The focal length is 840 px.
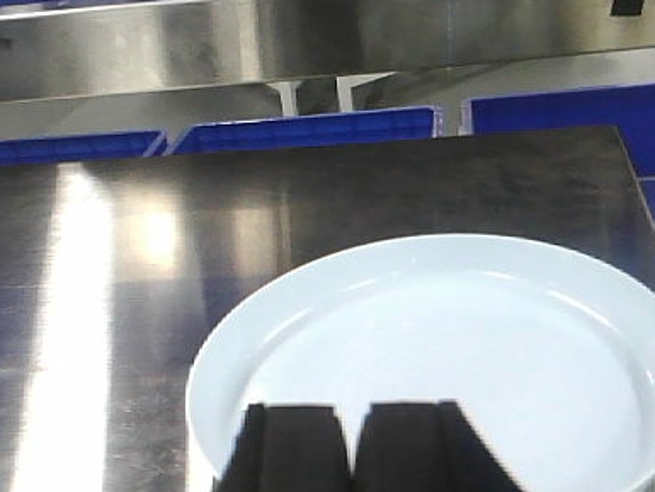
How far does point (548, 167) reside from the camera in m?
0.491

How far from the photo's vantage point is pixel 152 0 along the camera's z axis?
21.42 inches

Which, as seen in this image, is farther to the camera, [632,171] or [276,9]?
[276,9]

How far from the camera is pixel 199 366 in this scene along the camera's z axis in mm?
330

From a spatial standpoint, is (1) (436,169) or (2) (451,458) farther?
(1) (436,169)

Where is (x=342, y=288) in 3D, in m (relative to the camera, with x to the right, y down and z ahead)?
(0.007, 0.019, 0.383)

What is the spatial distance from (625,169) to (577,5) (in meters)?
0.107

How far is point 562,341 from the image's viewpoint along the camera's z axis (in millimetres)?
341

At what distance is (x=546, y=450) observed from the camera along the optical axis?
290 mm

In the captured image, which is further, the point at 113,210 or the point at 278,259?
the point at 113,210

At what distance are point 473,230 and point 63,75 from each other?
0.305 m

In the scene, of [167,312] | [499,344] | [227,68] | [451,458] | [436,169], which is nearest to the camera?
[451,458]

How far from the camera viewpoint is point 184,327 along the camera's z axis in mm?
391

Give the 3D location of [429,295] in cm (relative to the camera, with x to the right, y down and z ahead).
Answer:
(4.6, 2.2, 37.9)

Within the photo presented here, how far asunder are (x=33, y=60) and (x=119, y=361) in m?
0.282

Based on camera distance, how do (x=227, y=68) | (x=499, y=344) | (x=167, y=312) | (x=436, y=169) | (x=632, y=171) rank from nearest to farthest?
(x=499, y=344) < (x=167, y=312) < (x=632, y=171) < (x=436, y=169) < (x=227, y=68)

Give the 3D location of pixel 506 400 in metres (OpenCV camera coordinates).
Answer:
(0.066, 0.058, 0.315)

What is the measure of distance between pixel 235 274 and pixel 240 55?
0.601 ft

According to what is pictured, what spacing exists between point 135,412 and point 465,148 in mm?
280

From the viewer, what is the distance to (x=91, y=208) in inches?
20.56

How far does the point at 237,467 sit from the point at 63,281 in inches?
14.56

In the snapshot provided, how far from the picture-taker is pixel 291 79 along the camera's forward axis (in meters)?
0.551

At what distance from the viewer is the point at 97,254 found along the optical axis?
0.469 metres
